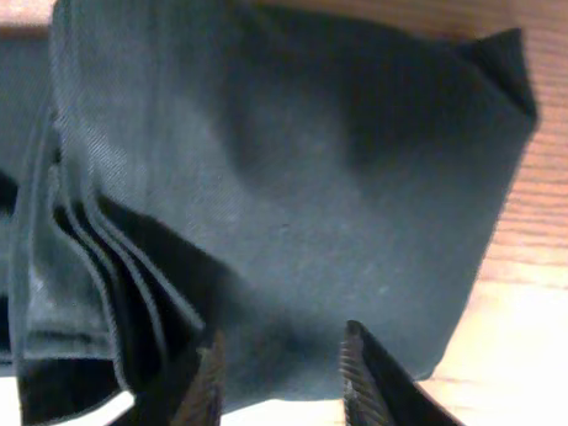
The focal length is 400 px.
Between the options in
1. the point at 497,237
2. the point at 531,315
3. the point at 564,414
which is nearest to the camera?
the point at 497,237

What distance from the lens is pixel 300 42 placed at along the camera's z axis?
0.137 m

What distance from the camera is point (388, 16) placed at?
142mm

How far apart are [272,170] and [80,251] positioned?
78 mm

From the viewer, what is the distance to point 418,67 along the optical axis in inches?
5.64

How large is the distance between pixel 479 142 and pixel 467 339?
115mm

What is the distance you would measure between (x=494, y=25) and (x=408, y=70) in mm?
38

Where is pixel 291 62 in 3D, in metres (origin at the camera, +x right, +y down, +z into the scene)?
(0.003, -0.052, 0.137)

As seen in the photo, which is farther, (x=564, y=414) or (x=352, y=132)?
(x=564, y=414)

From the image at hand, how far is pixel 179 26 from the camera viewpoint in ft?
0.417

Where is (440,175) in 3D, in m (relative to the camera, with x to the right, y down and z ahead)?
(0.061, -0.015, 0.157)

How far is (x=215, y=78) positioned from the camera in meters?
0.133

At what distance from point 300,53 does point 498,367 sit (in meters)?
0.205

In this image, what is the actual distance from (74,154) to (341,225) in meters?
0.102

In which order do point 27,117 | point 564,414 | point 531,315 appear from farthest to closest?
point 564,414 → point 531,315 → point 27,117

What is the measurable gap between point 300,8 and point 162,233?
96 millimetres

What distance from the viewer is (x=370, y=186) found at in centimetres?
15.3

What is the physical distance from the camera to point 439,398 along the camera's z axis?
0.766ft

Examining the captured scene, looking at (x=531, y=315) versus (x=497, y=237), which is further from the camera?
(x=531, y=315)

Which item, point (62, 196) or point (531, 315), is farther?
point (531, 315)

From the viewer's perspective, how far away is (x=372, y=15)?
0.141 metres

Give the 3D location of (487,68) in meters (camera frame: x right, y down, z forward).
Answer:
(0.076, -0.054, 0.149)

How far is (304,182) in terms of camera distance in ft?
0.494
